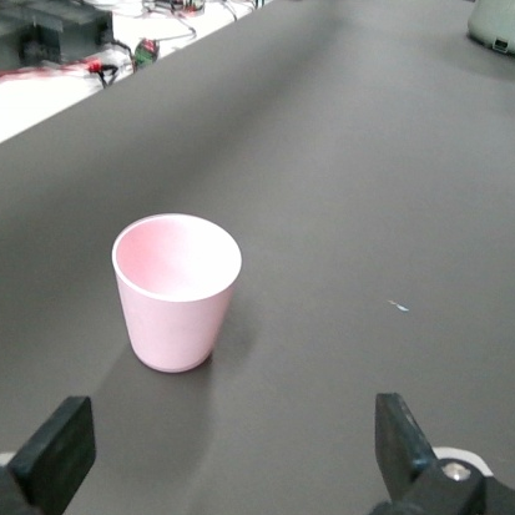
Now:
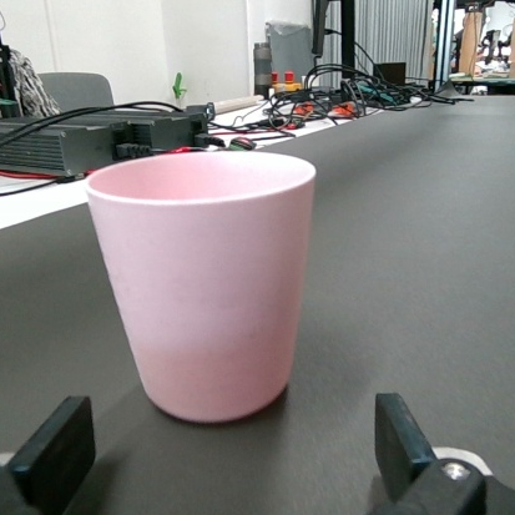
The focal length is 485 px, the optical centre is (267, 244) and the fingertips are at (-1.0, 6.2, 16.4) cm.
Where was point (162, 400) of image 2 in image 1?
[146, 356]
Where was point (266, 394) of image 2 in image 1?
[204, 354]
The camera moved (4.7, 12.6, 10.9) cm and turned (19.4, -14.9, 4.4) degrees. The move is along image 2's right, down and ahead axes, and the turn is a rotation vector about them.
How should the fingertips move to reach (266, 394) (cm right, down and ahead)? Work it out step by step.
In image 1: (204, 354)
Lens distortion: small
With the camera's turn undone = (204, 354) rotated by (-19.4, 14.9, -4.4) degrees = (349, 551)
Parallax in y = 551 - 394 = 157 px
Pixels from centre = 551 - 244 = 307 px
Depth = (focal length × move down - pixels from centre × move ahead) / parallax = (485 × 12.6 - 307 × 10.9) / 157 = (6111 - 3346.3) / 157 = 2764.7 / 157 = 17.6 cm
Right of the camera = (x - centre x) × depth / focal length = (266 - 267) × 17.6 / 485 = 0.0 cm
Down from the camera = (y - centre y) × depth / focal length = (394 - 244) × 17.6 / 485 = 5.4 cm
Offset = (right, down, depth) - fingertips = (0.0, 5.4, 17.6) - (-1.0, 6.2, 16.4) = (1.0, -0.8, 1.2) cm
Between the fingers? maybe
